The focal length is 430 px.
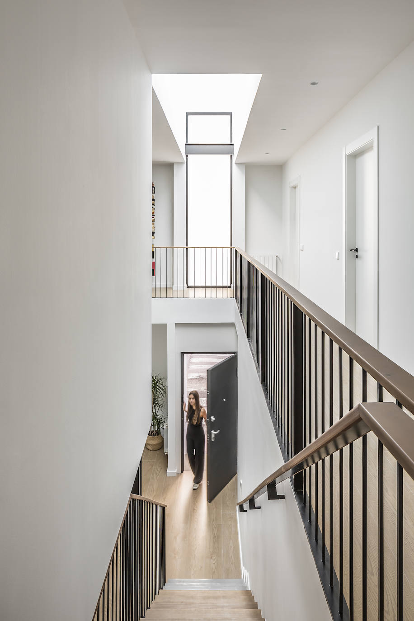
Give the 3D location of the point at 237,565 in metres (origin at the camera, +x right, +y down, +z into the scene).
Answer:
(0.39, 3.25, 5.41)

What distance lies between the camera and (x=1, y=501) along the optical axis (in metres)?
1.23

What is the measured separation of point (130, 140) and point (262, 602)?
148 inches

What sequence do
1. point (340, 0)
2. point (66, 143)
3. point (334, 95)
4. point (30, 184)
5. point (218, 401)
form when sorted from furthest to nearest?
point (218, 401), point (334, 95), point (340, 0), point (66, 143), point (30, 184)

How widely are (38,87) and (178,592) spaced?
4.76 metres

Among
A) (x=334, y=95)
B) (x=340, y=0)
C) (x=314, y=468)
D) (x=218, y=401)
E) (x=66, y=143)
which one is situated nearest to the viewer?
(x=66, y=143)

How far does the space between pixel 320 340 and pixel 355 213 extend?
6.89 ft

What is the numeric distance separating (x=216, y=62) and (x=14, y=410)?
11.8 feet

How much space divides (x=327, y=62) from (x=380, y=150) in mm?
908

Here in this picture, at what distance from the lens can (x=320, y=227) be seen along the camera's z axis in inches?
235

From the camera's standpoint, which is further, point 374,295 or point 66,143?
point 374,295

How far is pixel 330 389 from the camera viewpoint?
1626mm

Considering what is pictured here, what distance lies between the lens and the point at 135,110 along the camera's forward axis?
3.28m

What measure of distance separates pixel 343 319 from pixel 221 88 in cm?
618

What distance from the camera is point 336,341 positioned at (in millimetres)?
1387

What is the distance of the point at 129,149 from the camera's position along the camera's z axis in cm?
307

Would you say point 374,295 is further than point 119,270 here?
Yes

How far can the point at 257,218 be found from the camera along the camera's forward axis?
29.0ft

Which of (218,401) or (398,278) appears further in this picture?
(218,401)

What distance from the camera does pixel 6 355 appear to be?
1247 millimetres

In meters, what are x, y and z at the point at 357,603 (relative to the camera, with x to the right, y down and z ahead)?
(0.52, 1.01, 1.46)

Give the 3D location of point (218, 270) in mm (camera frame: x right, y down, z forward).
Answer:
(234, -846, 8992)

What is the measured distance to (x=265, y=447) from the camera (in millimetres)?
3500
